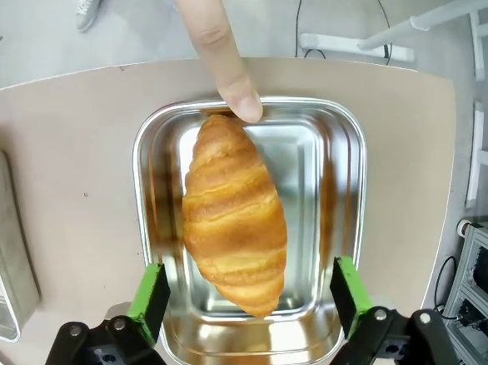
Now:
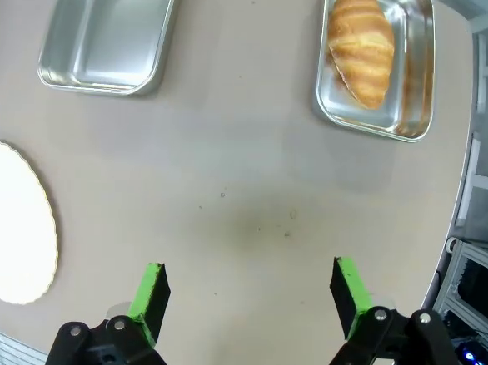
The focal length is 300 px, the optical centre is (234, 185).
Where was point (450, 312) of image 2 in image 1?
[466, 300]
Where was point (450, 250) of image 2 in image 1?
[462, 234]
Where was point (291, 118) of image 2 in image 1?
hidden
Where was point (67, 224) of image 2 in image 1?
out of view
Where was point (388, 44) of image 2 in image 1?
[266, 254]
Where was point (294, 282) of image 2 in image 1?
out of view
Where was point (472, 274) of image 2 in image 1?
[487, 259]
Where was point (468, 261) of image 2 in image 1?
[481, 247]
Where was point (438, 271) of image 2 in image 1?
[451, 256]
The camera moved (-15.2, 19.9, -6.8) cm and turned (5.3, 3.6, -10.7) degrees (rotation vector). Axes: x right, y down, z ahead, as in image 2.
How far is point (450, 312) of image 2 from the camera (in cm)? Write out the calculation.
Match in image 1: (466, 300)
Lens distortion: too large to triangulate
Estimated depth ≈ 109.2 cm
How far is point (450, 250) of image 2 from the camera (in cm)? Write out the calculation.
Match in image 1: (462, 234)
Lens distortion: too large to triangulate
Estimated depth ≈ 122.1 cm
